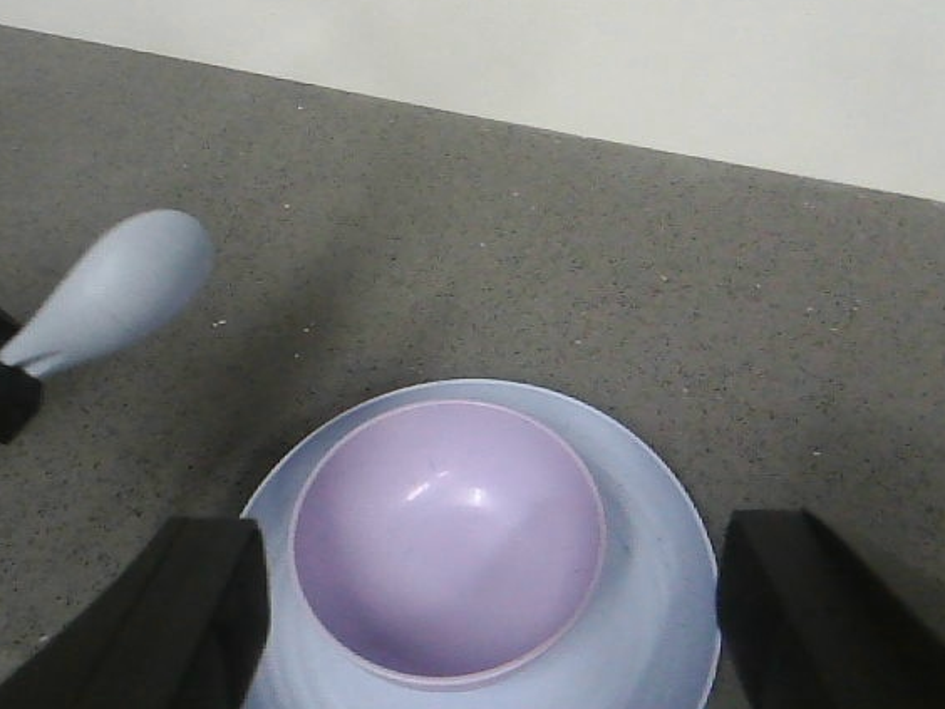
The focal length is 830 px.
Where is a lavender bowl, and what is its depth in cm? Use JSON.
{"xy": [448, 532], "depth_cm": 39.6}
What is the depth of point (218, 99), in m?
0.69
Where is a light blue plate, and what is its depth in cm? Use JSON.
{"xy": [607, 704], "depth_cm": 34.5}
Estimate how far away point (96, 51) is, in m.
0.74
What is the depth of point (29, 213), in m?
0.58
